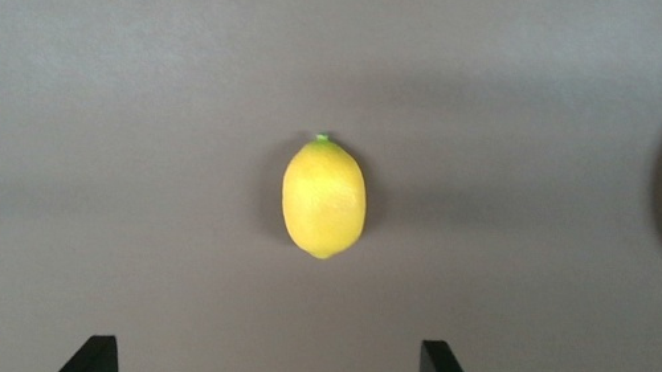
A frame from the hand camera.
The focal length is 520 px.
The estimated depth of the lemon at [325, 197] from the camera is 36 centimeters.
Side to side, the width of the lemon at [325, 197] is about 7 centimeters.
